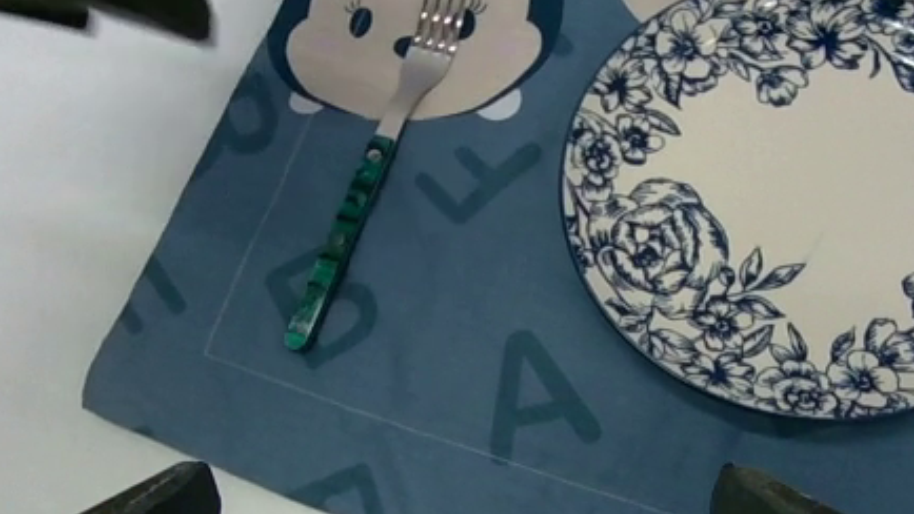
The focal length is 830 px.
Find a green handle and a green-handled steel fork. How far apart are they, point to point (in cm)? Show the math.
Green handle: at (331, 262), depth ≈ 39.7 cm
Green-handled steel fork: at (434, 45), depth ≈ 42.8 cm
Offset in the image plane ≈ 12.6 cm
Depth offset = 42.8 − 39.7 = 3.1 cm
Total distance = √(offset in the image plane² + depth offset²) = √(12.6² + 3.1²) = 13.0 cm
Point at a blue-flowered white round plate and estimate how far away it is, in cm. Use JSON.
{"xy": [824, 178], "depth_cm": 37.2}
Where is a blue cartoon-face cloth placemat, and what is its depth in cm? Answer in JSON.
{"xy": [468, 413], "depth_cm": 37.3}
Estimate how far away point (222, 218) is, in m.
0.421
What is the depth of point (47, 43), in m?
0.471
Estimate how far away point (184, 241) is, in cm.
42.0
